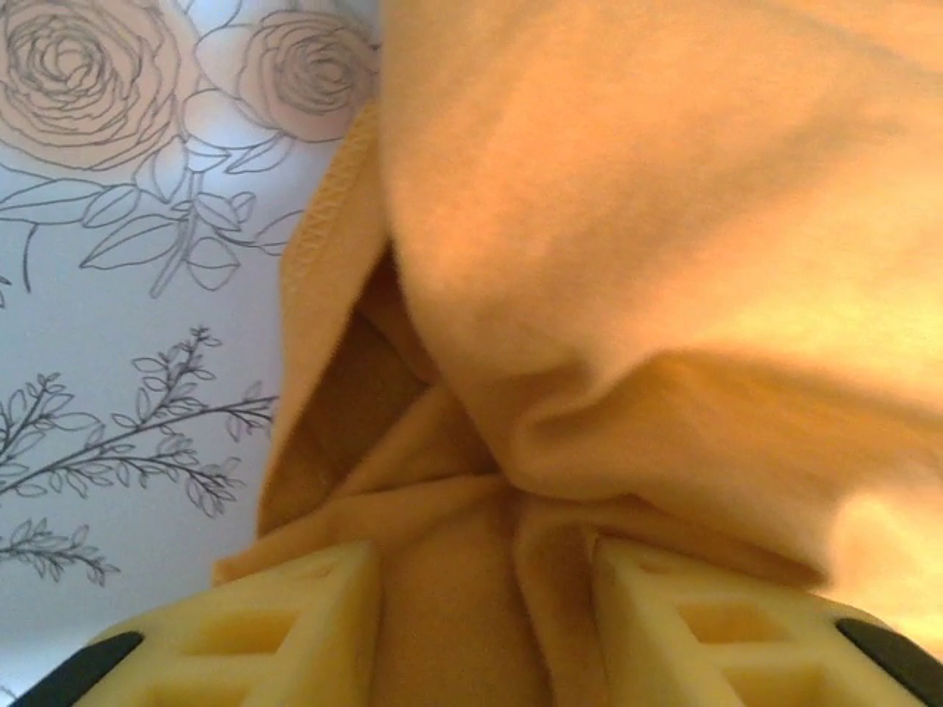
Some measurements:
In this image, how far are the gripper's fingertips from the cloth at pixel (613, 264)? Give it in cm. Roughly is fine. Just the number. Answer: 5
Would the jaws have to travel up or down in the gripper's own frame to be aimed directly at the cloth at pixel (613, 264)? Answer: up
